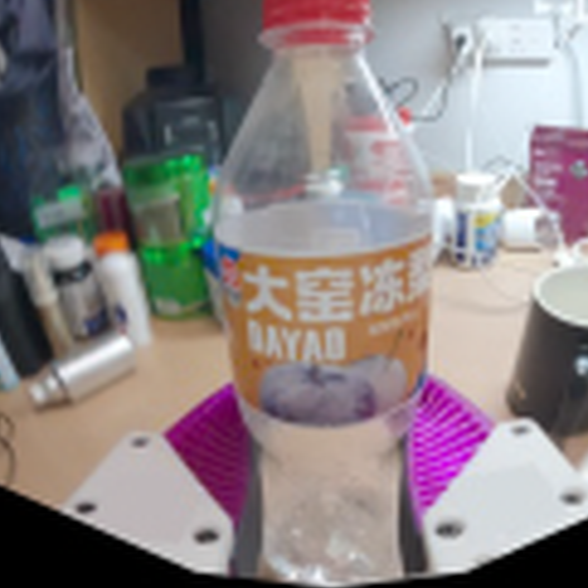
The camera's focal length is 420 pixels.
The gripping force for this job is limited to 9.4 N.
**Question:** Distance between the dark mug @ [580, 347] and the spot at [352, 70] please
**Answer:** 9.3in

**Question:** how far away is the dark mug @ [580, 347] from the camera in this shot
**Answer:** 8.8in

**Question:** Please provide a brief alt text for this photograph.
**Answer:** A robotic gripper is positioned around a clear plastic bottle above a desk crowded with assorted containers.

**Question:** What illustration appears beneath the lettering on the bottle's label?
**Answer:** The label bears an illustration of round fruit beneath the lettering.

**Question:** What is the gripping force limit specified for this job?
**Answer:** 9.4 N

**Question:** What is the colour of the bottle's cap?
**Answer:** The cap of the bottle is red.

